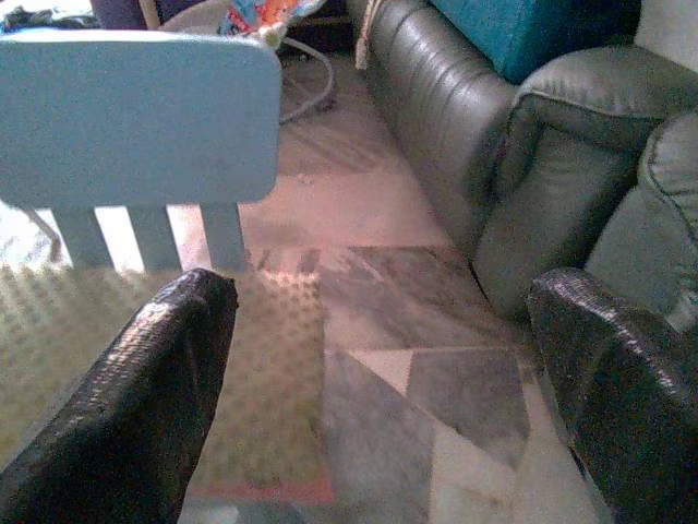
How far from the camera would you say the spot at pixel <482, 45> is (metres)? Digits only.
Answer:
0.882
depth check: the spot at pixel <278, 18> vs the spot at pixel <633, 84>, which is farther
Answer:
spot at pixel <278, 18>
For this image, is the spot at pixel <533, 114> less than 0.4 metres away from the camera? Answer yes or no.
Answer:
No
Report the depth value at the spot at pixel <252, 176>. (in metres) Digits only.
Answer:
0.536
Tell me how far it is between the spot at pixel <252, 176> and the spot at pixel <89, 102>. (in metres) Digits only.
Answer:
0.186
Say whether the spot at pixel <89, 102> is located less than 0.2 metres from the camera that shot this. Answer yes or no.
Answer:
No
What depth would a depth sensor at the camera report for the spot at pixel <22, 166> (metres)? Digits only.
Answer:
0.507
